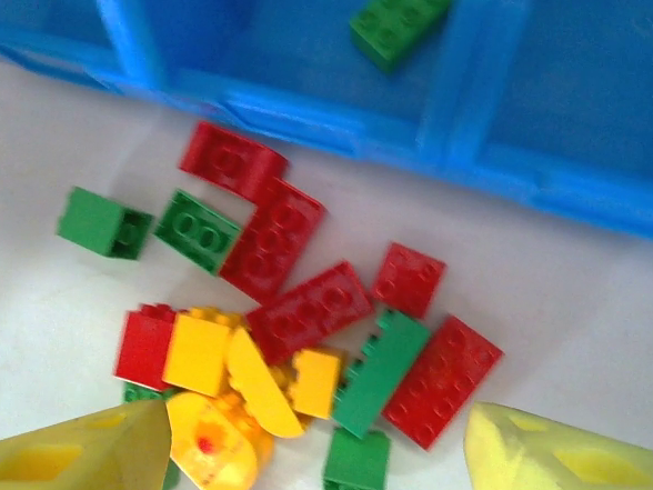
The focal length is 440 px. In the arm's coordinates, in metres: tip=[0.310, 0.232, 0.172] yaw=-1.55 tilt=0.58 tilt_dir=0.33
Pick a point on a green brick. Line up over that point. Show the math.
Green brick: pixel (398, 23)
Spot straight below the gripper: (367, 355)
Offset right in the picture ≈ 0.017 m
Offset up in the picture ≈ 0.175 m
Picture right, in the arm's axes = (cos(yaw), sin(yaw)) = (cos(-1.55), sin(-1.55)) = (0.021, -1.000)
Picture up, in the arm's axes = (-sin(yaw), cos(yaw)) = (1.000, 0.021)
Move = offset right × picture right + offset up × picture up = 0.017 × (0.021, -1.000) + 0.175 × (1.000, 0.021) = (0.175, -0.013) m
Goal = tip + move = (0.310, 0.232) + (0.175, -0.013) = (0.485, 0.219) m
Distance to move = √(0.175² + (-0.013)²) = 0.175 m
Lined up already (within 0.02 m)? 0.175 ≥ 0.02, so no
